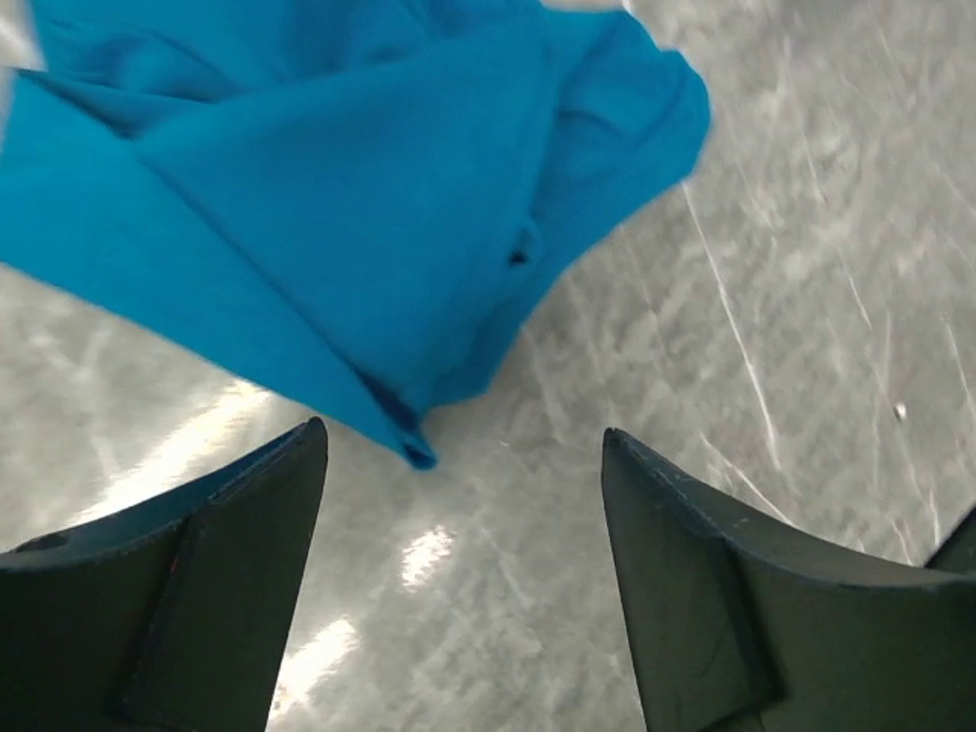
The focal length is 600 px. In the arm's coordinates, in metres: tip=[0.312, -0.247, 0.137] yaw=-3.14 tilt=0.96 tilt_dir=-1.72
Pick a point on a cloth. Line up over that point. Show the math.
Cloth: at (333, 194)
Spot straight below the gripper: (420, 425)
Gap right in the picture ≈ -0.036 m
Gap up in the picture ≈ 0.078 m
Picture right, in the arm's axes = (cos(yaw), sin(yaw)) = (cos(-3.14), sin(-3.14)) = (-1.000, -0.002)
Picture up, in the arm's axes = (-sin(yaw), cos(yaw)) = (0.002, -1.000)
Move = gap right · picture right + gap up · picture up = -0.036 · (-1.000, -0.002) + 0.078 · (0.002, -1.000) = (0.036, -0.078) m
Target = tip + move = (0.312, -0.247) + (0.036, -0.078) = (0.348, -0.325) m
Length of the move = √(0.036² + (-0.078)²) = 0.086 m
Already lined up (within 0.02 m)? 0.086 ≥ 0.02, so no
